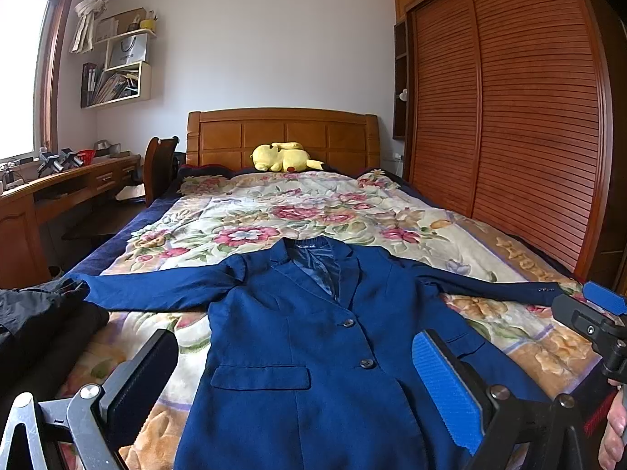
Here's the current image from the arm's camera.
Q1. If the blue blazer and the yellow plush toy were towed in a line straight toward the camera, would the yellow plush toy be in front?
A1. no

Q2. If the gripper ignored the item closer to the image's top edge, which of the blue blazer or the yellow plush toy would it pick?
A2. the blue blazer

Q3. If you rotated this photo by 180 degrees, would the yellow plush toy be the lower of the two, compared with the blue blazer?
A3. yes

